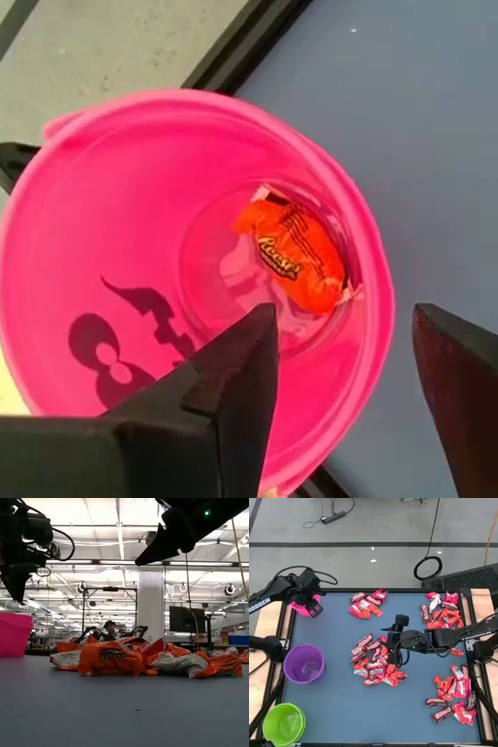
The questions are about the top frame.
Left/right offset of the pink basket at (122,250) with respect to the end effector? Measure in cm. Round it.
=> left 10 cm
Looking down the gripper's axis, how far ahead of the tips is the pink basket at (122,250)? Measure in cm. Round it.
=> 11 cm
